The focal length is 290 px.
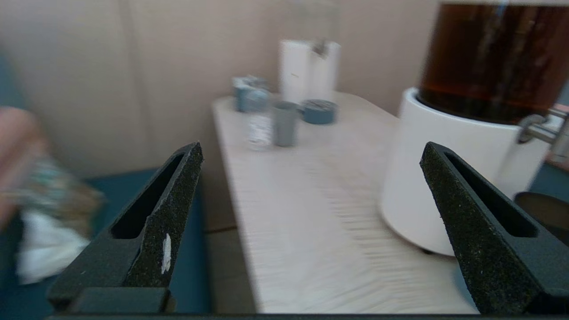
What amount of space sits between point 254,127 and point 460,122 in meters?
0.502

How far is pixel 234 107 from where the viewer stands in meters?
1.111

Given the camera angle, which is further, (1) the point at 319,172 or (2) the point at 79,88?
(2) the point at 79,88

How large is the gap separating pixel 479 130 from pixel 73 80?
48.82 inches

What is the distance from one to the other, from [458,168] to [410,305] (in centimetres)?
37.4

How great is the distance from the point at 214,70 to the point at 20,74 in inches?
25.53

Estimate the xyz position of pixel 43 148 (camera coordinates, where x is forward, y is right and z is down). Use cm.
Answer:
(93.9, -79.0, -4.8)

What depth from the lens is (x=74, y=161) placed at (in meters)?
1.174

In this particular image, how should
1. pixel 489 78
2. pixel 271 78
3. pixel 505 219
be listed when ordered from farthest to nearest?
pixel 271 78 → pixel 489 78 → pixel 505 219

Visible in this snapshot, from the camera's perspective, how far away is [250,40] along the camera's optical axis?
1183 mm

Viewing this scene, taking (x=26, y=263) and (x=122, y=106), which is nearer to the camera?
(x=26, y=263)

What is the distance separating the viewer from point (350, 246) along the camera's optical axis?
19.48 inches

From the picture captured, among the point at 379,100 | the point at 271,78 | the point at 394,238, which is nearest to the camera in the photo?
the point at 394,238

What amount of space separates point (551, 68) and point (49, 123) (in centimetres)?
141.1

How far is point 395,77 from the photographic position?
4.819 feet

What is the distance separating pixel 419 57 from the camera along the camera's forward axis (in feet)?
4.759

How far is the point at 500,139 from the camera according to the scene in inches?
14.44

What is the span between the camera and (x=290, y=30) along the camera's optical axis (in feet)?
3.941

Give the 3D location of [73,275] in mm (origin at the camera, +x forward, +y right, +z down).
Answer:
(63, -47, 25)

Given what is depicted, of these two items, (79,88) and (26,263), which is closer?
(26,263)

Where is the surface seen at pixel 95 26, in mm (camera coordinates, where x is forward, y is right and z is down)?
(979, -646, -467)

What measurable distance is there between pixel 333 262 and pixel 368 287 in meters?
0.065

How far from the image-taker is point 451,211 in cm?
9.6
